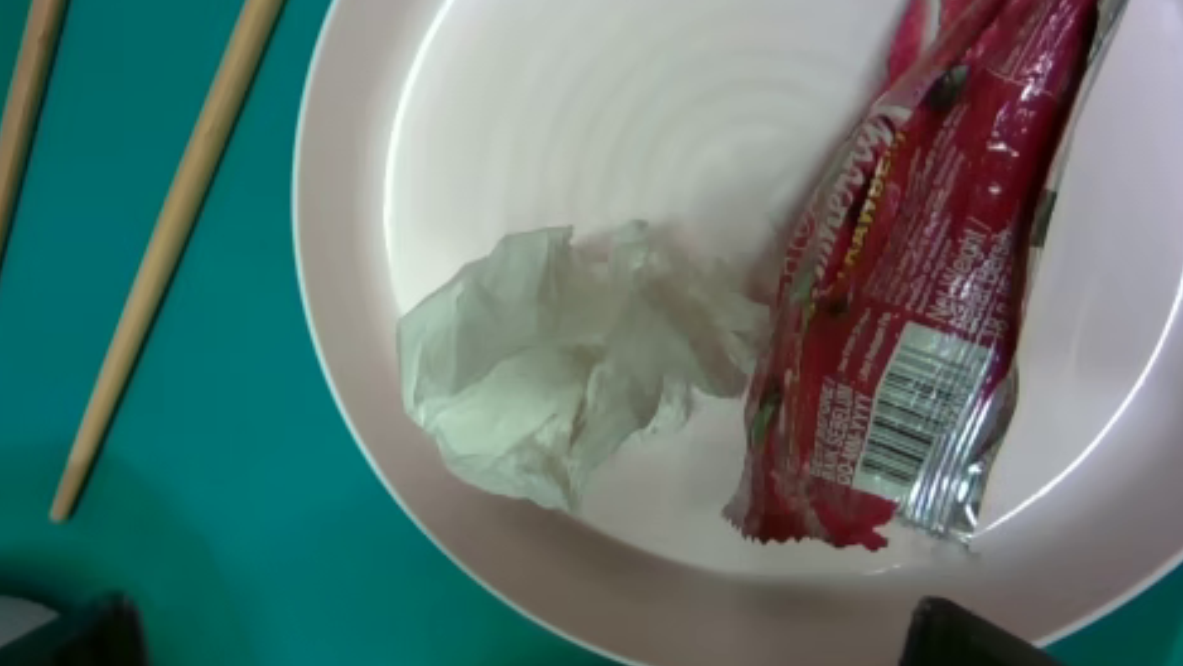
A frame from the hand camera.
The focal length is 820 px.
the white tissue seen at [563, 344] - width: 0.058 metres.
